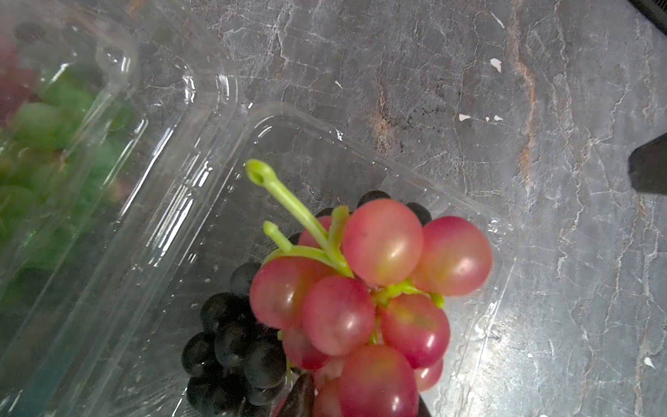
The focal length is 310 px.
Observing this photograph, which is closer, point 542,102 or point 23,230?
point 23,230

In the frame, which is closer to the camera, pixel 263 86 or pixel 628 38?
pixel 263 86

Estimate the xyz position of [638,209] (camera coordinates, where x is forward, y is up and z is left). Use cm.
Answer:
(19.4, -0.1, -20.7)

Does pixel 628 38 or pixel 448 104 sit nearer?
pixel 448 104

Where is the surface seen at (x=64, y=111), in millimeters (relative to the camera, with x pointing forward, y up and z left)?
(182, 50, 148)

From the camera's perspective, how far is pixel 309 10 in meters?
0.206

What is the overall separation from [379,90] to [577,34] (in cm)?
15.8

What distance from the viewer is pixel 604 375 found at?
0.561ft

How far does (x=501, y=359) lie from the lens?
169mm

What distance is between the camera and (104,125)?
0.182m

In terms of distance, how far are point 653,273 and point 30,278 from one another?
365mm

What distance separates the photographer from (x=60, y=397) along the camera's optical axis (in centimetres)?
15.4

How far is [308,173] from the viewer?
0.184 metres

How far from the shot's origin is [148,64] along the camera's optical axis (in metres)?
0.191

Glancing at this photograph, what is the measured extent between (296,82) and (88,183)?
0.127m

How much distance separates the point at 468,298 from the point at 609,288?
0.317 feet

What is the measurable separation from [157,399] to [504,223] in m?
0.215

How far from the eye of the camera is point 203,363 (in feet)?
0.447

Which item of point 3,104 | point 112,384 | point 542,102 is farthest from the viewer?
point 542,102

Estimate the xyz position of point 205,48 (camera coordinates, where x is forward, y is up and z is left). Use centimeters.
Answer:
(19.5, 9.1, 7.7)

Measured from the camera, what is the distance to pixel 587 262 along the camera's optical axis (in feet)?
0.605

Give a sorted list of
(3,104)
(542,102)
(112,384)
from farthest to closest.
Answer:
1. (542,102)
2. (3,104)
3. (112,384)

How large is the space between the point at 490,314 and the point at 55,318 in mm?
234
